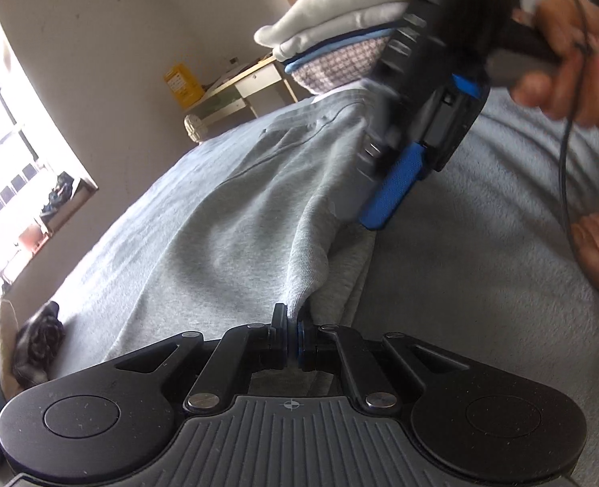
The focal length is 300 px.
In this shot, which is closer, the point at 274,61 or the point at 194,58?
the point at 274,61

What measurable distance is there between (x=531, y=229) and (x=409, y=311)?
10.7 centimetres

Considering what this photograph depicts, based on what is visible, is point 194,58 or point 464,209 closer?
point 464,209

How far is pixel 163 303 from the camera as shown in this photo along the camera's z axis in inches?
9.73

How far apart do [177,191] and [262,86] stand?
95.8cm

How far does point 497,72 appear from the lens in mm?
116

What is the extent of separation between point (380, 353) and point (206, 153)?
86.4 cm

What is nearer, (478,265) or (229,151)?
(478,265)

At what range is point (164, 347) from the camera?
81 mm

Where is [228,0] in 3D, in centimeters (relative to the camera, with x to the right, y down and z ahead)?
(-43.3, -152.4, 139.9)

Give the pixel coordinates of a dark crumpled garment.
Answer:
(39, 340)

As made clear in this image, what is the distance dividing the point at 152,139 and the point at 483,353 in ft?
6.015

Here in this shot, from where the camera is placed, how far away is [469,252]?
0.577 ft

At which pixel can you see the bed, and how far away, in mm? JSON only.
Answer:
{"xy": [492, 240], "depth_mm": 172}

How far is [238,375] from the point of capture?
0.243 feet

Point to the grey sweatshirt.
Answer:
[251,203]

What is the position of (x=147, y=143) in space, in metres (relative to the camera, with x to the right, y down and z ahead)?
(-0.881, -0.583, 1.526)

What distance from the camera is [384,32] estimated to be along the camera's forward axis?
1.207 feet

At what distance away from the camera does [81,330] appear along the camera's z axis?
0.368 m

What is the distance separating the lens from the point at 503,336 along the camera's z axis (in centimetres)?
12.8
